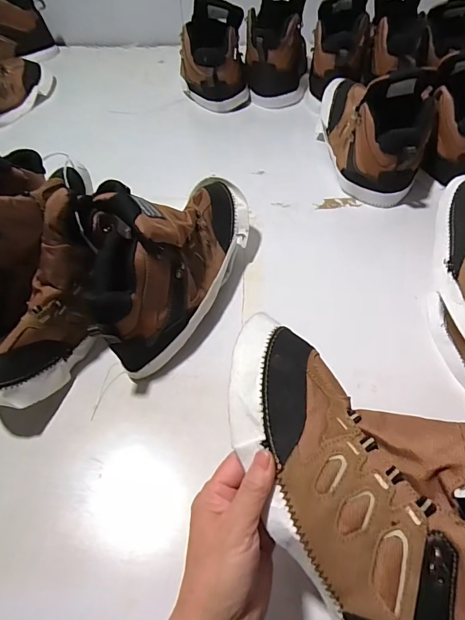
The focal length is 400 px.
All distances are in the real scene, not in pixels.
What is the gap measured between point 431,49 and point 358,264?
21.48 inches

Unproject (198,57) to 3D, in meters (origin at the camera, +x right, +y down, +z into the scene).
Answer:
(-0.065, -0.481, 0.776)

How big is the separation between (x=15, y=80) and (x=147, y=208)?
2.261 ft

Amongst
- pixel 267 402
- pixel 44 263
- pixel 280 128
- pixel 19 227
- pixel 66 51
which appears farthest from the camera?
pixel 66 51

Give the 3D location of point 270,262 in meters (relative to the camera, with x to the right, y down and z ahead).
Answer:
(0.055, -0.069, 0.583)

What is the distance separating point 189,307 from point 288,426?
217mm

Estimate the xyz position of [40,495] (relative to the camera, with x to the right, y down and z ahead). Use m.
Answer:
(-0.189, 0.183, 0.398)

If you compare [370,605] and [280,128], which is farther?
[280,128]

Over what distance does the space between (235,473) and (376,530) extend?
3.88 inches

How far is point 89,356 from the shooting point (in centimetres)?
48.8

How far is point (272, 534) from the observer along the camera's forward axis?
0.899 ft

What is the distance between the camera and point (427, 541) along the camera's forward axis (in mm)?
242

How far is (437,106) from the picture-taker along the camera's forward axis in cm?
60.2

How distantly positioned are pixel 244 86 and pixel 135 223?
1.932 feet

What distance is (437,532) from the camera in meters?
0.24

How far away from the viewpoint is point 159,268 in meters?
0.43

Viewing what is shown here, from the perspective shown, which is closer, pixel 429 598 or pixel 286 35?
pixel 429 598

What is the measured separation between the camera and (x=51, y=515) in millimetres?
387

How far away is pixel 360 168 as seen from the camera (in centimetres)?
62.8

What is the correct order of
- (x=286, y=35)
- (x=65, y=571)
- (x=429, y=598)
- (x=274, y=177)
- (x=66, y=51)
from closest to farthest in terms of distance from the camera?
(x=429, y=598), (x=65, y=571), (x=274, y=177), (x=286, y=35), (x=66, y=51)

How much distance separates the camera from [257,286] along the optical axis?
554mm

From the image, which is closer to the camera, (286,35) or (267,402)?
(267,402)

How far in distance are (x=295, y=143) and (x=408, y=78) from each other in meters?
0.33
